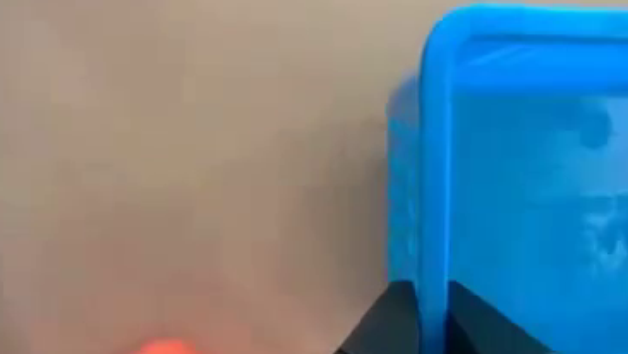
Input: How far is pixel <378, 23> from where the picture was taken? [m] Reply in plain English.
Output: The distance between the lens and pixel <378, 23> is 0.153 meters.
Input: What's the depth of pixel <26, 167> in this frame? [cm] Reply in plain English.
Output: Relative to the camera, pixel <26, 167> sits at a depth of 15.5 centimeters.
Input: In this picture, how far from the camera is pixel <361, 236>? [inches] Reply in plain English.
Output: Seen from the camera, pixel <361, 236> lies at a depth of 6.4 inches.
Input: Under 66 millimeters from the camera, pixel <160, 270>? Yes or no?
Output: No.
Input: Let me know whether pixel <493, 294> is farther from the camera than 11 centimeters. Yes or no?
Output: Yes.
